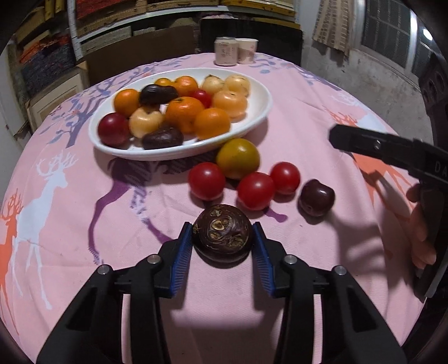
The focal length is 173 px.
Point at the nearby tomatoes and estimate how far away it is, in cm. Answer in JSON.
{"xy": [256, 190], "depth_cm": 12.5}
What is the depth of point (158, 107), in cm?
17.1
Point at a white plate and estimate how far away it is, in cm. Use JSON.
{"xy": [263, 112], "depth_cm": 16.9}
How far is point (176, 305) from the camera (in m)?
0.09
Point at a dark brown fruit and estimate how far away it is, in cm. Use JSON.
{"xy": [222, 233], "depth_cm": 10.5}
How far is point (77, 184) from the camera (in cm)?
15.4
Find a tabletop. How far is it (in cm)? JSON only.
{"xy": [84, 224], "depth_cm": 12.5}
